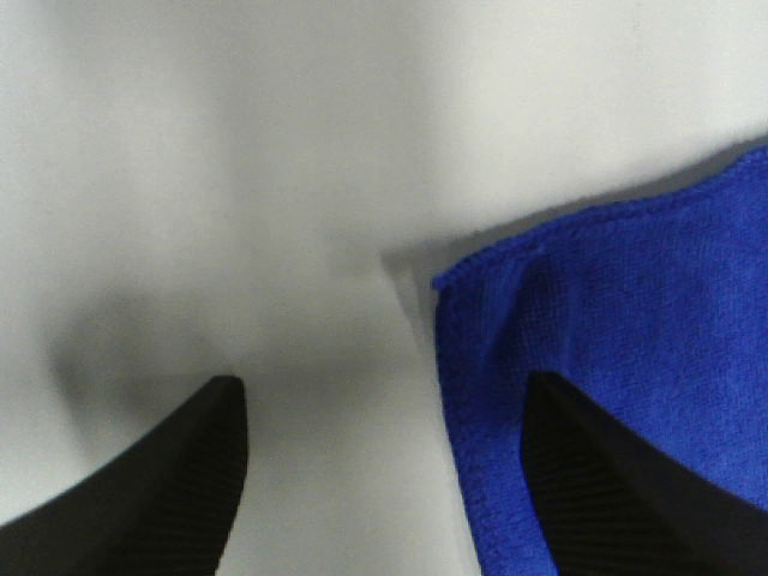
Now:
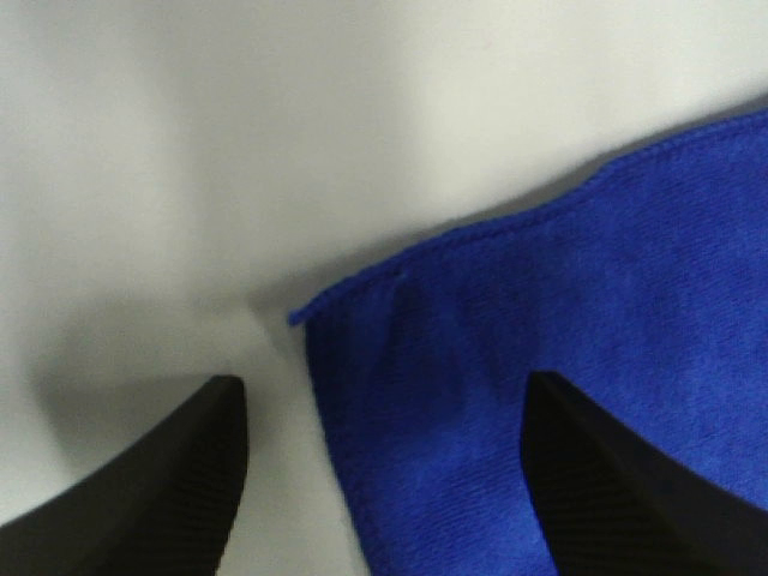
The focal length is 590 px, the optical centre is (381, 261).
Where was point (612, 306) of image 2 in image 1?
[732, 298]
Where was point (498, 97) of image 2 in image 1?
[646, 81]
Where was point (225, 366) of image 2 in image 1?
[356, 325]
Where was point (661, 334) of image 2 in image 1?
out of view
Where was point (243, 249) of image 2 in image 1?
[387, 212]
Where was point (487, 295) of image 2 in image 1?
[615, 277]
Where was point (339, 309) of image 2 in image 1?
[471, 278]
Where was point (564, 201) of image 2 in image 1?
[699, 188]
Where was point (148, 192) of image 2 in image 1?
[307, 149]
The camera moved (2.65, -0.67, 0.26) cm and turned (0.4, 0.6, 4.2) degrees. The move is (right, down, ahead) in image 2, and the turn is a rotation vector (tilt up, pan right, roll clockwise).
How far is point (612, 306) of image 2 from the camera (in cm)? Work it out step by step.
Match in image 1: (732, 298)
Lens distortion: small
With the camera's turn undone = (732, 298) rotated by (-0.4, -0.6, -4.2) degrees = (726, 276)
Parallax in x = 726 - 612 = 114 px
Pixels from centre = 726 - 381 = 345 px
Depth = (focal length * move right - pixels from centre * move ahead) / parallax = (590 * 2.65 - 345 * 0.26) / 114 = (1563.5 - 89.7) / 114 = 1473.8 / 114 = 12.9 cm
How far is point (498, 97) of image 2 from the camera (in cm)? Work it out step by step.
Match in image 1: (646, 81)
Lens distortion: small
With the camera's turn undone = (646, 81) rotated by (-0.4, -0.6, -4.2) degrees = (624, 68)
Parallax in x = 624 - 498 = 126 px
Pixels from centre = 624 - 381 = 243 px
Depth = (focal length * move right - pixels from centre * move ahead) / parallax = (590 * 2.65 - 243 * 0.26) / 126 = (1563.5 - 63.18) / 126 = 1500.32 / 126 = 11.9 cm
